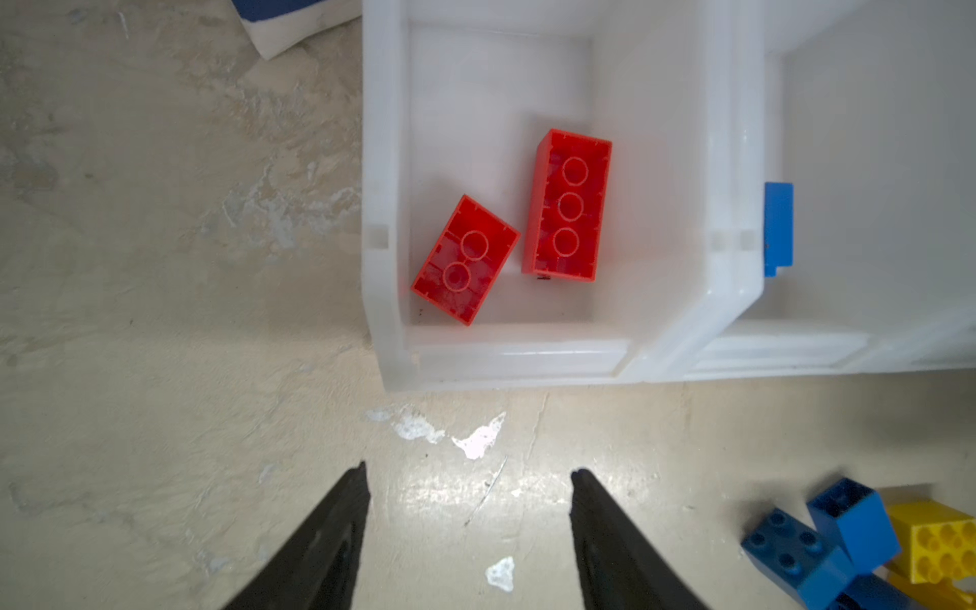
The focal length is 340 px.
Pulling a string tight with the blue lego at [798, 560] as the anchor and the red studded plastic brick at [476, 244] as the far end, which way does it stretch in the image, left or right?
left

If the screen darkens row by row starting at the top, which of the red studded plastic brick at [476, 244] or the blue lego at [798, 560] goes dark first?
the red studded plastic brick

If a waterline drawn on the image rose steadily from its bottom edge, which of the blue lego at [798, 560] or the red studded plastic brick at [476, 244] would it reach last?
the red studded plastic brick

